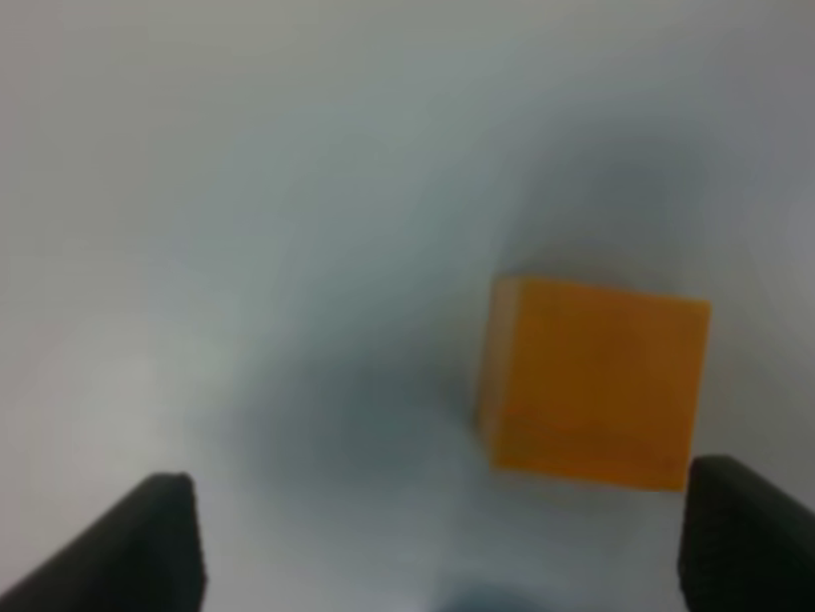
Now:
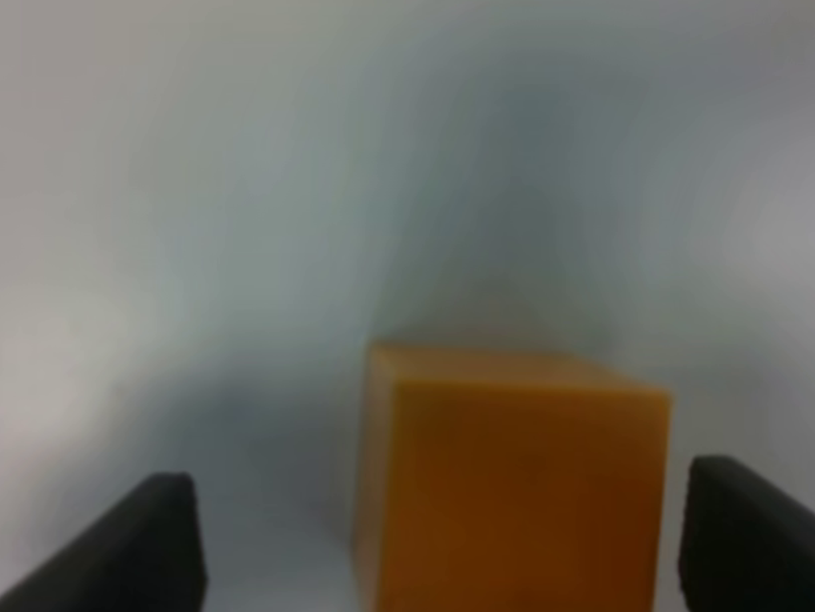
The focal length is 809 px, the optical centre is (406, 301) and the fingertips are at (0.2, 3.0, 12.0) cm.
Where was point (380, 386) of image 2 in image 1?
[506, 294]
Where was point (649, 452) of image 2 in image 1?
[693, 342]
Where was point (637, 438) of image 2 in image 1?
[685, 331]
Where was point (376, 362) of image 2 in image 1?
[498, 285]
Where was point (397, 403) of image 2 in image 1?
[522, 293]
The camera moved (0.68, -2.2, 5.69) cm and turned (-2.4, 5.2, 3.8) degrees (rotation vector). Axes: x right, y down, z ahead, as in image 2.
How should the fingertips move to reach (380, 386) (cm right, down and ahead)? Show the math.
Same point in image 1: (506, 294)
Lens distortion: small
Without the rotation = (506, 294) rotated by (2.4, -5.2, -3.8) degrees = (430, 256)
Disparity in y = 256 − 386 = -130 px
Pixels from centre = 256 − 301 = -45 px
Depth = (focal length × move down − pixels from centre × move ahead) ÷ disparity = (809 × (-2.2) − (-45) × 5.69) ÷ (-130) = (-1779.8 − (-256.05)) ÷ (-130) = -1523.75 ÷ (-130) = 11.7 cm
Right of the camera = (x − centre x) × depth ÷ focal length = (380 − 406) × 11.7 ÷ 809 = -0.4 cm
Down from the camera = (y − centre y) × depth ÷ focal length = (386 − 301) × 11.7 ÷ 809 = 1.2 cm
From the fingertips = (right, down, depth) − fingertips = (-0.4, 1.2, 11.7) − (0.2, 3.0, 12.0) = (-0.6, -1.8, -0.3) cm
Between the fingers? maybe
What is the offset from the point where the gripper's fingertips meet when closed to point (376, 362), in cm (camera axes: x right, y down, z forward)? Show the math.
Same point in image 1: (498, 285)
Lens distortion: small
Without the rotation = (498, 285) rotated by (2.4, -5.2, -3.8) degrees = (422, 248)
Disparity in y = 248 − 362 = -114 px
Pixels from centre = 248 − 301 = -53 px
Depth = (focal length × move down − pixels from centre × move ahead) ÷ disparity = (809 × (-2.2) − (-53) × 5.69) ÷ (-114) = (-1779.8 − (-301.57)) ÷ (-114) = -1478.23 ÷ (-114) = 13.0 cm
Right of the camera = (x − centre x) × depth ÷ focal length = (376 − 406) × 13.0 ÷ 809 = -0.5 cm
Down from the camera = (y − centre y) × depth ÷ focal length = (362 − 301) × 13.0 ÷ 809 = 1.0 cm
From the fingertips = (right, down, depth) − fingertips = (-0.5, 1.0, 13.0) − (0.2, 3.0, 12.0) = (-0.7, -2.0, 1.0) cm
Between the fingers? no
